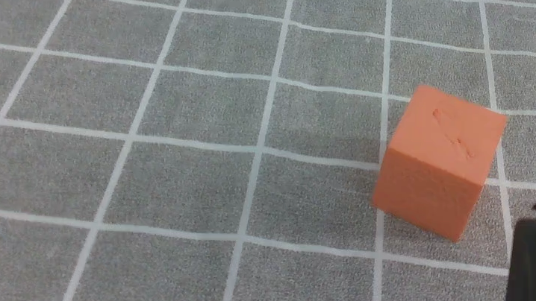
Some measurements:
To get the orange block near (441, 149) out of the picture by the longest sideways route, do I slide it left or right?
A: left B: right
A: left
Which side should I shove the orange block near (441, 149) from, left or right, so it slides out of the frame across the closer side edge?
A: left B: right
A: left
